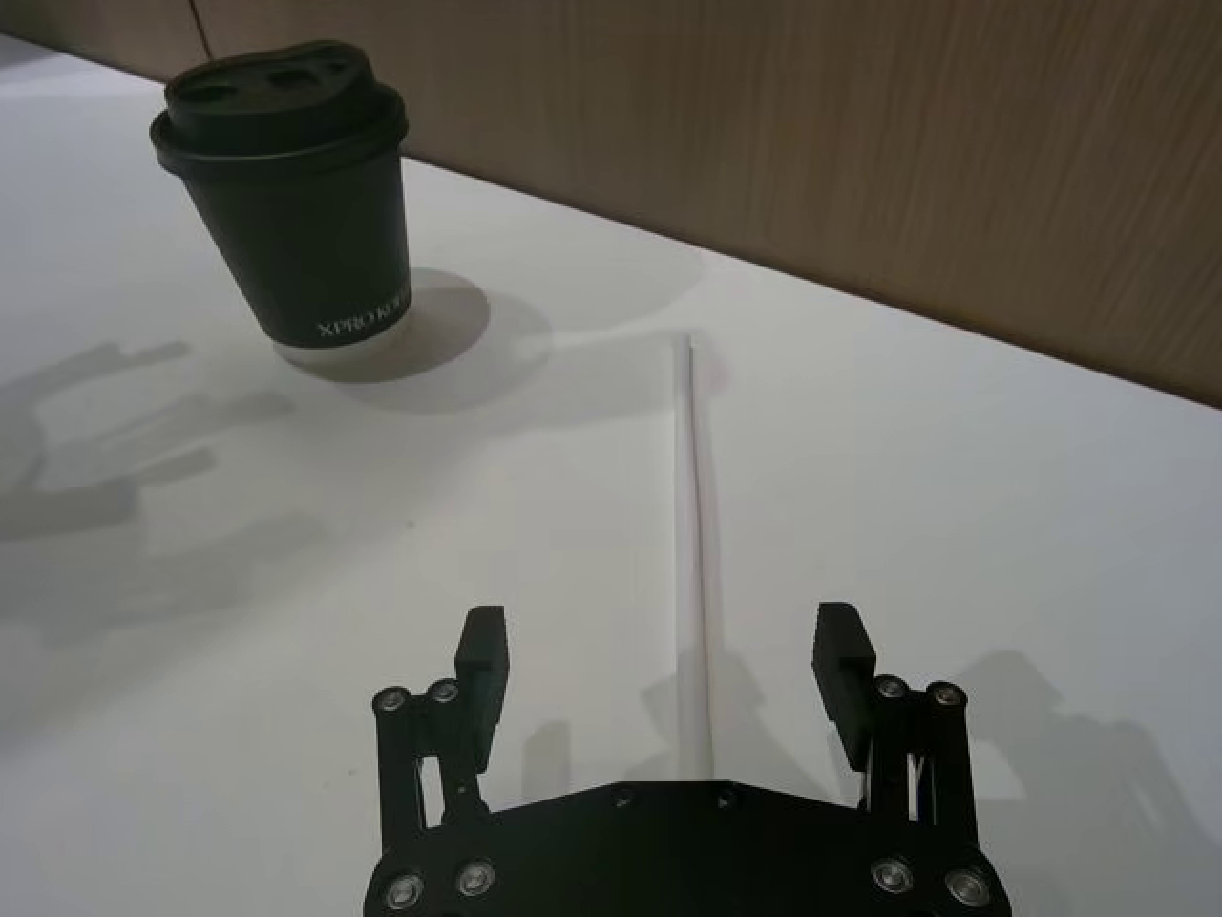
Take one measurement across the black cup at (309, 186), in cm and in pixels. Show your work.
Actual size ≈ 8.3 cm
Opposite edges: (217, 244), (405, 127)
Size in the image = √((405 - 217)² + (244 - 127)²) = 221 px
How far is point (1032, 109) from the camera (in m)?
0.281
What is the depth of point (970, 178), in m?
0.308
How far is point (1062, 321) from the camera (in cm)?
32.1
